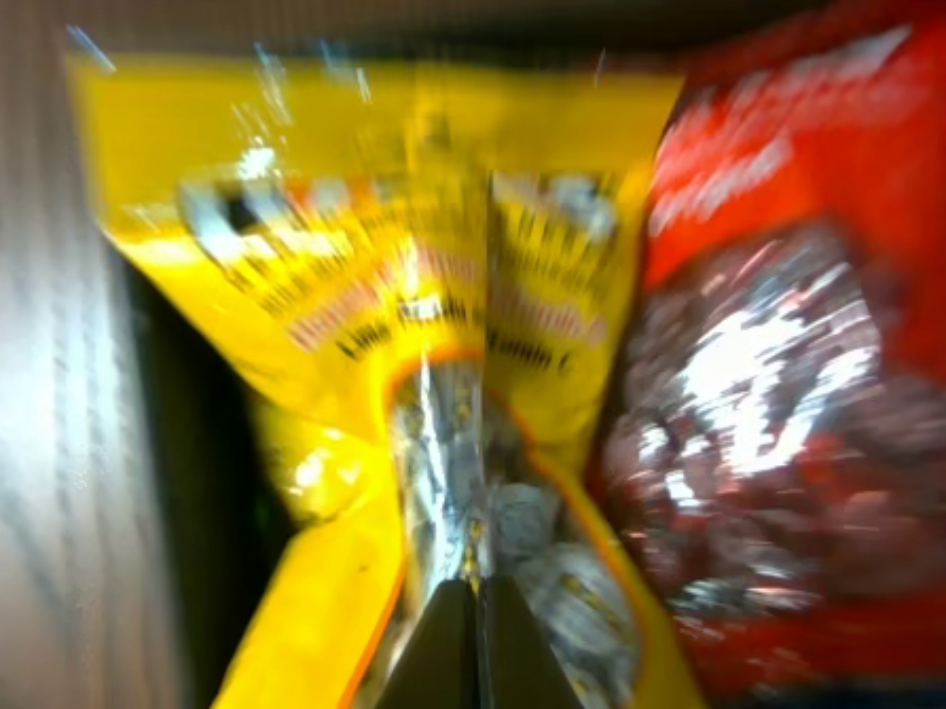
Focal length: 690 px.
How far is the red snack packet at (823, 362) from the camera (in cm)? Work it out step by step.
Physical size ≈ 12.7 cm
Edges: (738, 79), (918, 675)
Size in pixels = √((918 − 738)² + (675 − 79)²) = 623 px
Depth = focal length × physical size ÷ size in pixels = 690 × 12.7 ÷ 623 = 14.1 cm
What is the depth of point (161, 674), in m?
0.20
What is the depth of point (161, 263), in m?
0.14
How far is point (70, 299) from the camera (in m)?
0.20
